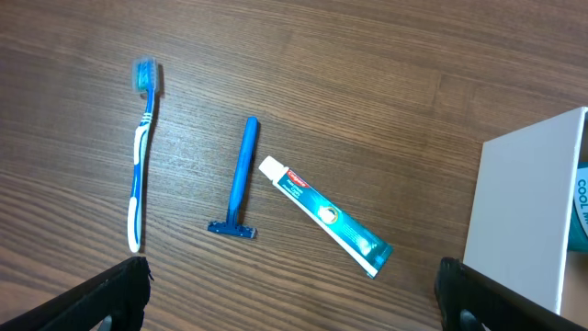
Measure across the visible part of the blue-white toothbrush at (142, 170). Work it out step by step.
True span ≈ 18.3 cm
Endpoints: (140, 247), (146, 57)
Span in pixels = √((146 - 140)² + (247 - 57)²) = 190 px
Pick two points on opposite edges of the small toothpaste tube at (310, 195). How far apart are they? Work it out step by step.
True span ≈ 14.2 cm
Endpoints: (270, 156), (383, 264)
Span in pixels = √((383 - 270)² + (264 - 156)²) = 156 px
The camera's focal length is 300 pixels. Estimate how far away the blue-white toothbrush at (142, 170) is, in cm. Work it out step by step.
Distance = focal length × true span / span in pixels = 300 × 18.3 / 190 = 28.9 cm
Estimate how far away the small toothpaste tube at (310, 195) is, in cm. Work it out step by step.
Distance = focal length × true span / span in pixels = 300 × 14.2 / 156 = 27.3 cm
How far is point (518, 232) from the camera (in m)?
0.217
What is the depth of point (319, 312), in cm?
26.7
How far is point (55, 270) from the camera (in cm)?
26.7
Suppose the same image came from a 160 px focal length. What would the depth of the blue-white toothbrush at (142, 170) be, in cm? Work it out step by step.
Distance = focal length × true span / span in pixels = 160 × 18.3 / 190 = 15.4 cm
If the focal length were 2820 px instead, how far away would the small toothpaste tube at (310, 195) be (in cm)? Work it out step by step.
Distance = focal length × true span / span in pixels = 2820 × 14.2 / 156 = 256.7 cm
